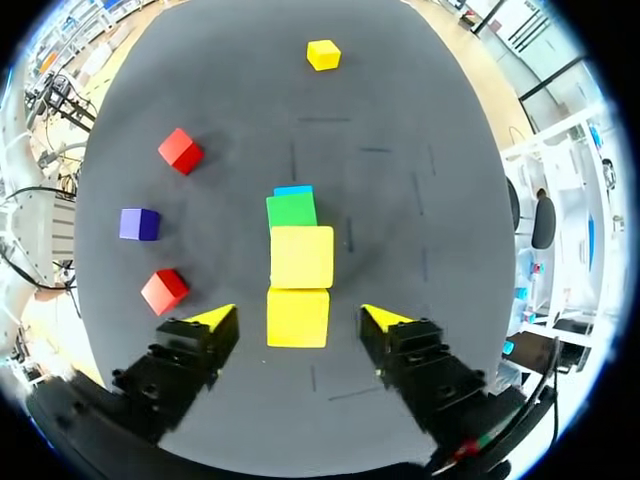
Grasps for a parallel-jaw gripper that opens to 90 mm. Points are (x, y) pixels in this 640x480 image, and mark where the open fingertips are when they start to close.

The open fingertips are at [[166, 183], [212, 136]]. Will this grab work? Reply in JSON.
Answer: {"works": true}

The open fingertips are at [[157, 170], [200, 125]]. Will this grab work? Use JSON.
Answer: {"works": true}

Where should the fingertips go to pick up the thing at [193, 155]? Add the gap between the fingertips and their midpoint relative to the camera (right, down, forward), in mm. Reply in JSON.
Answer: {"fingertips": [[161, 180], [212, 133]], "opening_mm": 72, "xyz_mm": [-121, -77, 178]}

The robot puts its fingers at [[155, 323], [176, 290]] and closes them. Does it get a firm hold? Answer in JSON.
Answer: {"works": false, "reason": "finger_hits_object"}

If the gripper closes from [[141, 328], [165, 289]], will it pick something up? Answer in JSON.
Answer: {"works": false, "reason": "finger_hits_object"}

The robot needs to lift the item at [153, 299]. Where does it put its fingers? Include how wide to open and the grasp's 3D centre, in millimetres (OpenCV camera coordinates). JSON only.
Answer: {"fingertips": [[151, 272], [188, 313]], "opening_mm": 56, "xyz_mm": [-134, 58, 169]}

